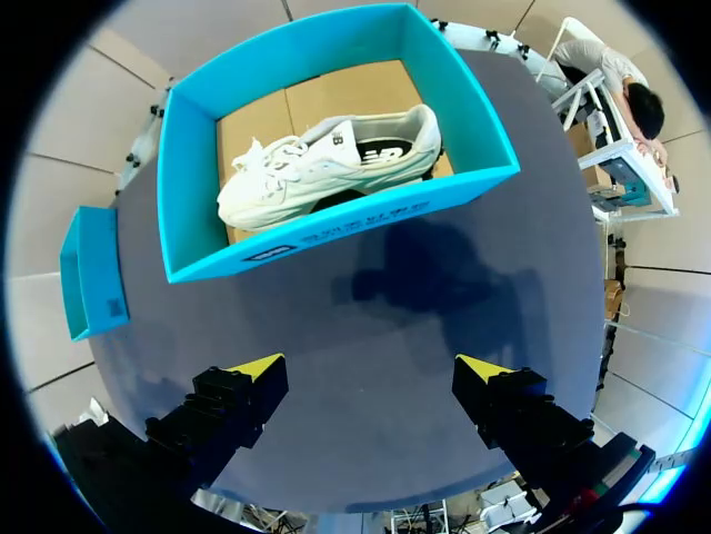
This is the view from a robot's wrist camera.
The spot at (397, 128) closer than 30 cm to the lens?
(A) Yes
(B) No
A
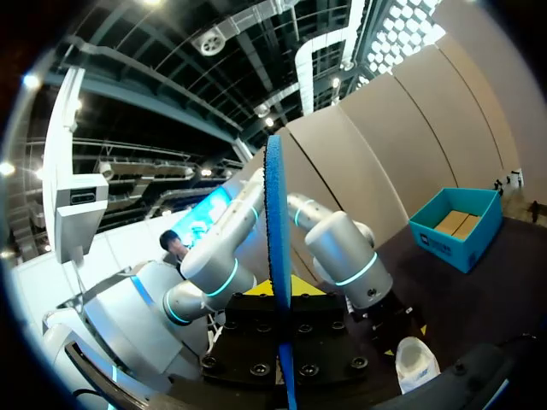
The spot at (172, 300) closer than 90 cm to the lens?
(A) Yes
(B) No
A
